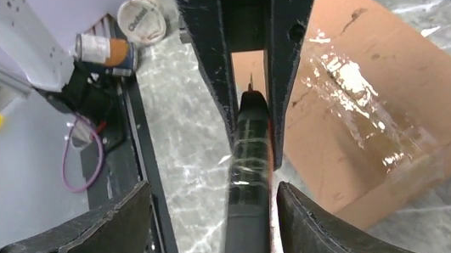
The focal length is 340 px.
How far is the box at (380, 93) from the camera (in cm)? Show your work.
Real span ≈ 16.9 cm
Endpoints: (311, 191), (422, 37)
Apparent span = √((422 - 311)² + (191 - 37)²) = 190 px
Depth = focal length × real span / apparent span = 340 × 16.9 / 190 = 30.2 cm
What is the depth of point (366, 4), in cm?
33.6
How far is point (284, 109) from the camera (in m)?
0.18
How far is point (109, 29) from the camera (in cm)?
79.4
